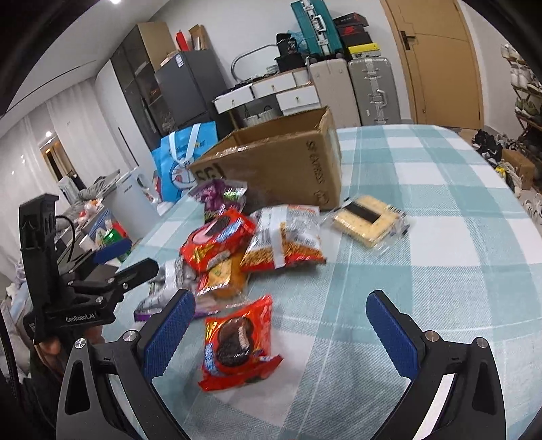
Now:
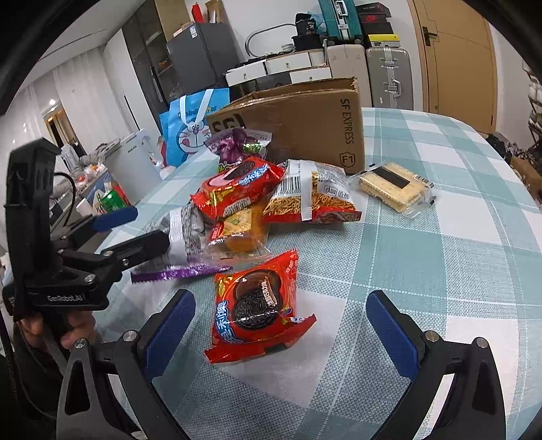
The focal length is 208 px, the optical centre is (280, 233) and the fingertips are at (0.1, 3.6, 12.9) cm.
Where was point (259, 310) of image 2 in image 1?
[236, 352]
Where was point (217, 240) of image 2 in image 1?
[203, 290]
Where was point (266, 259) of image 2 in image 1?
[243, 306]
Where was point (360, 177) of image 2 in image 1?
[333, 215]
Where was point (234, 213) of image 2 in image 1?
[217, 264]
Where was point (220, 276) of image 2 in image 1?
[208, 320]
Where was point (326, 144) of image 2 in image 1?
[300, 185]
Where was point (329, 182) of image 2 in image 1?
[296, 231]
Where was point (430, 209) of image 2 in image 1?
[402, 239]
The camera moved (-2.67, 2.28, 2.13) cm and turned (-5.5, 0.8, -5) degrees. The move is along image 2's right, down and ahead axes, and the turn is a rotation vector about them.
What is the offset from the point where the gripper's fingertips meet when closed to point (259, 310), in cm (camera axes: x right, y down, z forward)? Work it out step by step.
Same point in image 1: (236, 352)
Lens distortion: too large to triangulate
Estimated depth ≈ 10.4 cm
Right of the camera ≈ -1.1 cm
Down from the camera ≈ 4.1 cm
From the fingertips = (right, down, depth) − fingertips = (-1.1, 4.1, 10.4) − (0.1, 3.6, 12.9) = (-1.2, 0.5, -2.5) cm
If I closed now, would that point be between the fingertips? maybe
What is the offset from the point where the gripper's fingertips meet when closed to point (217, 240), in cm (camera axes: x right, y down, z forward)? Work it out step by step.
Same point in image 1: (203, 290)
Lens distortion: too large to triangulate
Estimated depth ≈ 15.4 cm
Right of the camera = (x − centre x) × depth / focal length = (217 − 280) × 15.4 / 208 = -4.7 cm
Down from the camera = (y − centre y) × depth / focal length = (240 − 233) × 15.4 / 208 = 0.5 cm
From the fingertips = (right, down, depth) − fingertips = (-4.7, 0.5, 15.4) − (0.1, 3.6, 12.9) = (-4.8, -3.1, 2.5) cm
If I closed now, would that point be between the fingertips? no
